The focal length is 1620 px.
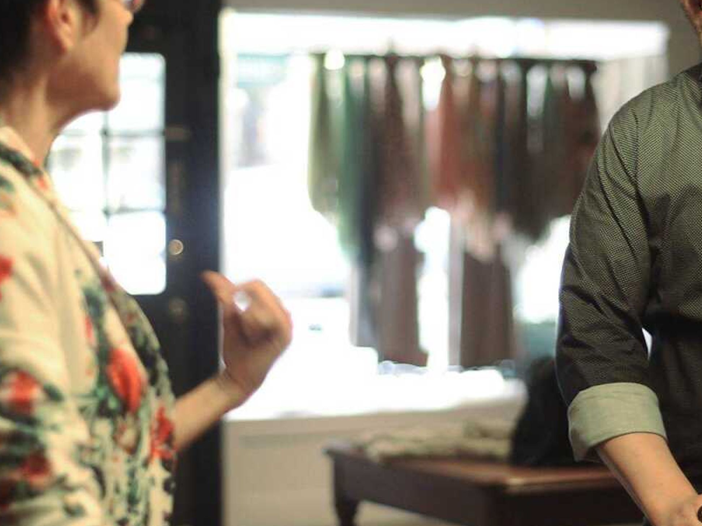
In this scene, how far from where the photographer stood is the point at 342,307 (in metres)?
8.33

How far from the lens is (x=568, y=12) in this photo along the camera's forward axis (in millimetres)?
8656

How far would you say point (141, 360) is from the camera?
1560 millimetres

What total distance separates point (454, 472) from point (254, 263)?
145 inches

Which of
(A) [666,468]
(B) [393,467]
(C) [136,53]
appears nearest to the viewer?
(A) [666,468]

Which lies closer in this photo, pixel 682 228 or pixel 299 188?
pixel 682 228

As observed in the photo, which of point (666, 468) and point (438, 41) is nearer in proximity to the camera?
point (666, 468)

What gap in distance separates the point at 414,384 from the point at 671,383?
6328 mm

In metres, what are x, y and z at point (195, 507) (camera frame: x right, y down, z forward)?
(-0.75, 1.18, 7.93)

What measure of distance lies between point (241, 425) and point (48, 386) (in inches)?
261

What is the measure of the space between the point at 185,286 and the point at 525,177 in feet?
6.07

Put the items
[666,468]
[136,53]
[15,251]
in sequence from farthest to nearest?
[136,53] > [666,468] > [15,251]

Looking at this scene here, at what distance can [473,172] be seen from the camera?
824 cm

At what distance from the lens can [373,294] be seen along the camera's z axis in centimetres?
813

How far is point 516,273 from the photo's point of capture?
8381 millimetres

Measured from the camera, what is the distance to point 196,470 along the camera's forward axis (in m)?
7.93

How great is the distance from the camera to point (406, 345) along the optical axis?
8161mm

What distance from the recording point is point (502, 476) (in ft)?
15.2

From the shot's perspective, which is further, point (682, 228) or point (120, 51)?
point (682, 228)

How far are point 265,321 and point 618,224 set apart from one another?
0.77 metres

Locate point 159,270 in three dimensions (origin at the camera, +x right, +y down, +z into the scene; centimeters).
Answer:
(-91, 4, 785)

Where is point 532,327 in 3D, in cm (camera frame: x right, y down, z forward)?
(97, 35, 863)

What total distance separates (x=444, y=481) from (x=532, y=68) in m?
4.03
